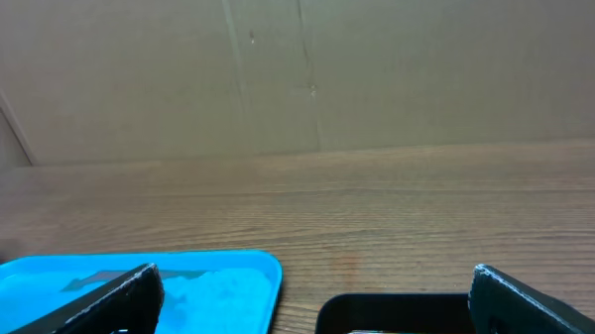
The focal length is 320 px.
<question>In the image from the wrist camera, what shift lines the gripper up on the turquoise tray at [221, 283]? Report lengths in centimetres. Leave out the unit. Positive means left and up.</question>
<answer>[10.5, -19.9]</answer>
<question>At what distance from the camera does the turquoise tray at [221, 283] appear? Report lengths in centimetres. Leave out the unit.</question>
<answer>35.6</answer>
